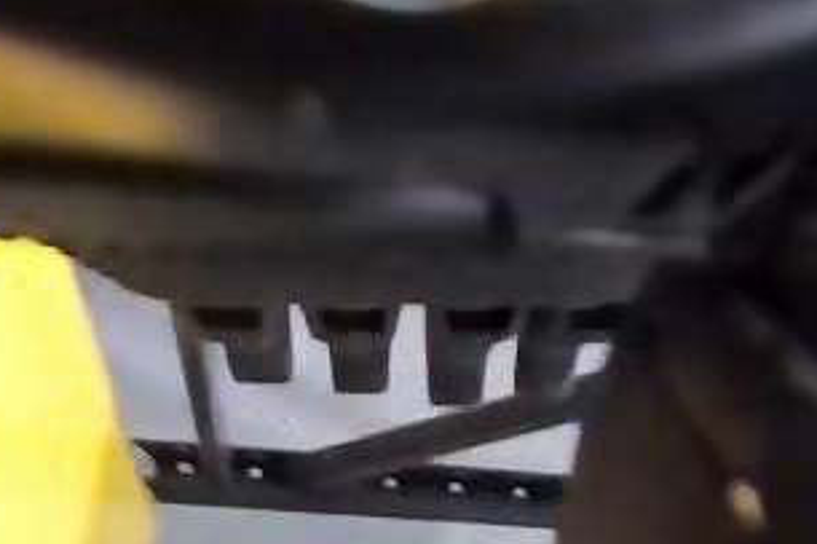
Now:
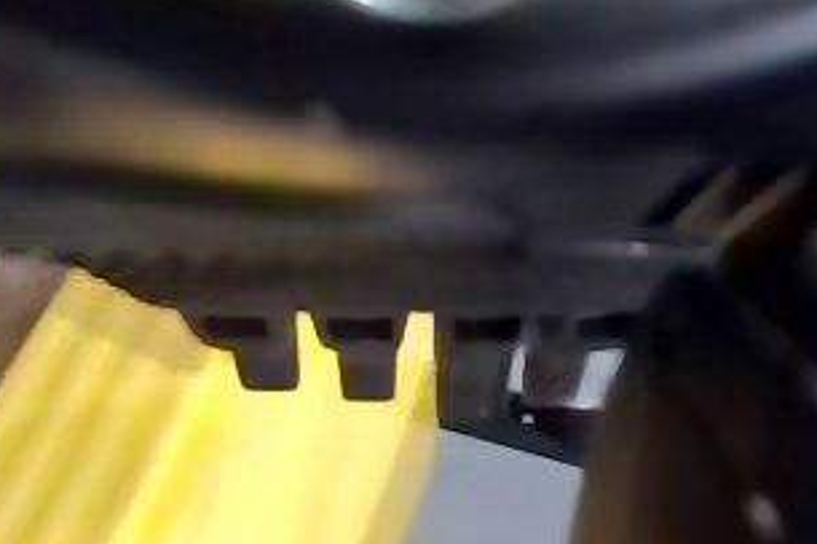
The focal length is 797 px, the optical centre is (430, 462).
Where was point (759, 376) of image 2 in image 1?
on the gripper
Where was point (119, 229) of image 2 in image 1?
on the gripper
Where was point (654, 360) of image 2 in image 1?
on the gripper
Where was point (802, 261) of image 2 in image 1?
on the gripper
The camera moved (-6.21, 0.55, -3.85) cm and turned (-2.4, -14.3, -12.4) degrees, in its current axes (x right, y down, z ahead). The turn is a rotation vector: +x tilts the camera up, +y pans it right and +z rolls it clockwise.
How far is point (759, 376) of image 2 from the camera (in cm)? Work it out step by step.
In image 1: it moves with the camera, so can't triangulate
Depth ~ 4.7 cm
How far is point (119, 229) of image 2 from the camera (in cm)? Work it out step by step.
In image 1: it moves with the camera, so can't triangulate
Depth ~ 5.5 cm
